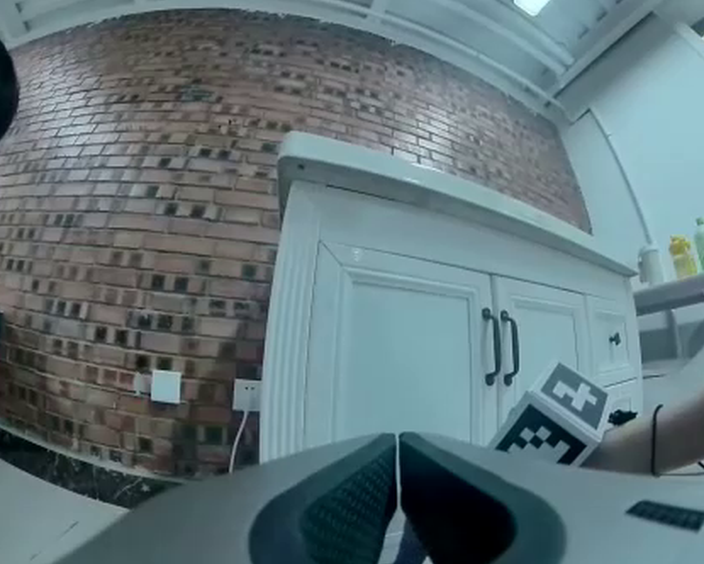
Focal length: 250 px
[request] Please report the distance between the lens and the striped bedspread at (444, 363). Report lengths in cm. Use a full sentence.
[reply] No striped bedspread in view, so I can't say.
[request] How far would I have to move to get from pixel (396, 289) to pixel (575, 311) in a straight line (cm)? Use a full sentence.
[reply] Pixel (396, 289) and pixel (575, 311) sit about 43.7 centimeters from each other.
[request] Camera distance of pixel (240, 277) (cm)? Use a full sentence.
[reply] From where the picture was taken, pixel (240, 277) is about 79.5 centimeters away.
